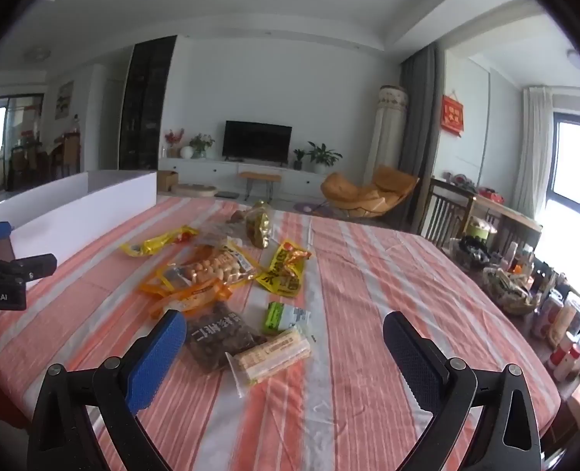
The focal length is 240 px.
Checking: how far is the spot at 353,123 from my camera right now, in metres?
Close to 2.79 m.
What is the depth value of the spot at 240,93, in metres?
2.70 m, roughly.
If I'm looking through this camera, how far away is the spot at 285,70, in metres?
Roughly 2.59 m from the viewpoint.
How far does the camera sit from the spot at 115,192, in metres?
Looks like 0.42 m.
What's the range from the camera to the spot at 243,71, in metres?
2.60 m from the camera.
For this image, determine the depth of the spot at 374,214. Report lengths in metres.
Depth: 1.97 m.
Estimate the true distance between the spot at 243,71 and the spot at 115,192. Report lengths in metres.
My estimate is 3.03 m.
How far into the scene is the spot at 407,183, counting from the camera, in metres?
Roughly 2.01 m.
